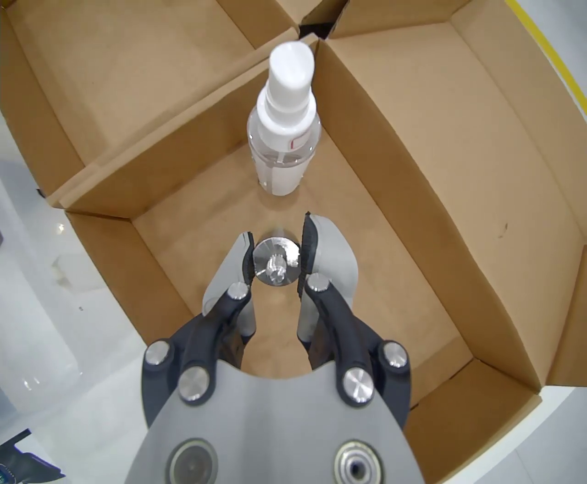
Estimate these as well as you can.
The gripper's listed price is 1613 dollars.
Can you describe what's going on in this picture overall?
A two-fingered gripper reaches down into an open cardboard box, with a small round shiny metallic object between its fingertips. A clear bottle with a white top stands in a corner of the same box. More open cardboard compartments sit alongside, and a pale, shiny surface shows around them.
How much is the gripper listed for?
1613 dollars
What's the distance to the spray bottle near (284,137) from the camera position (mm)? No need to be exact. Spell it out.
ninety-six millimetres
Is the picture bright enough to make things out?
Yes, it's brightly lit.
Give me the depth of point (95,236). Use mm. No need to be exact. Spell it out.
one hundred fifty-two millimetres
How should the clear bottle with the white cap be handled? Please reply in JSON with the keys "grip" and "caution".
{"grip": "Hold it gently around the body and keep it upright", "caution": "Avoid squeezing hard or pulling on the white cap"}
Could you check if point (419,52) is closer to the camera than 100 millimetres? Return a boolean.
false
